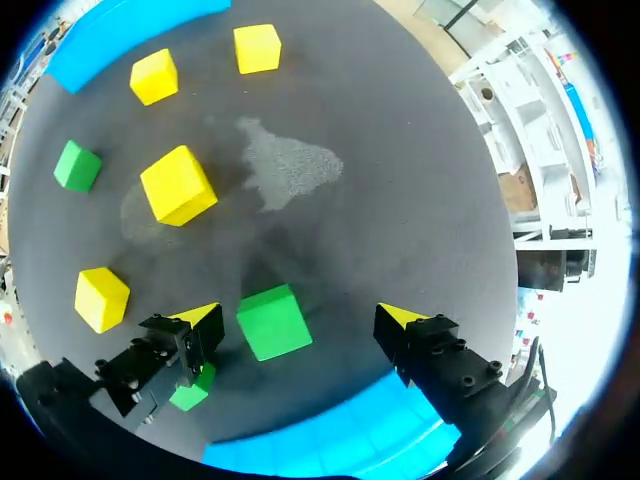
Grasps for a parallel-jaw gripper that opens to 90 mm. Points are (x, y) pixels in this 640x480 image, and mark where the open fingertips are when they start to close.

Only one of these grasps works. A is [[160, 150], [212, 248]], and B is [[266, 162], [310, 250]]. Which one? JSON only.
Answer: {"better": "A", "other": "misses"}

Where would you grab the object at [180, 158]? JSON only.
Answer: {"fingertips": [[153, 214], [224, 167]]}

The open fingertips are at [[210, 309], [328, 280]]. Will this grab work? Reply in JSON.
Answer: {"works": true}

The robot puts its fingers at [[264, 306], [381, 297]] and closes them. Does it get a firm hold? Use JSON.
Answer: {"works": false, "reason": "finger_hits_object"}

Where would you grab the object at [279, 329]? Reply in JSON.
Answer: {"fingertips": [[233, 327], [317, 298]]}

